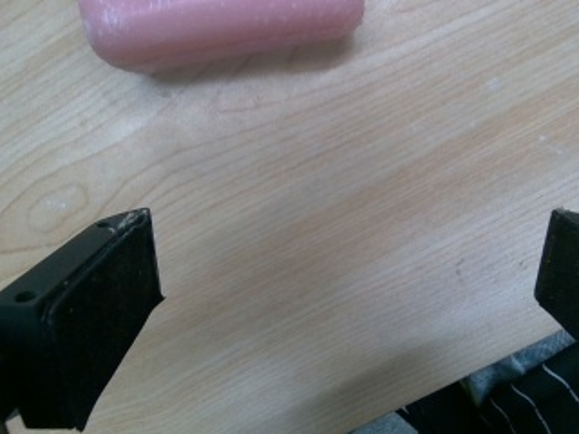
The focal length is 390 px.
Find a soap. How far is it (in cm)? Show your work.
Location: (221, 29)
Endpoints: (87, 37), (344, 37)
Size in the image = 344 - 87 = 257 px
Physical size ≈ 7.0 cm
Depth = focal length × physical size / size in the image = 390 × 7.0 / 257 = 10.6 cm
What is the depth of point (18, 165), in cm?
13.5
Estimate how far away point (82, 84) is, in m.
0.13
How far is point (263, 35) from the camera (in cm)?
10.6
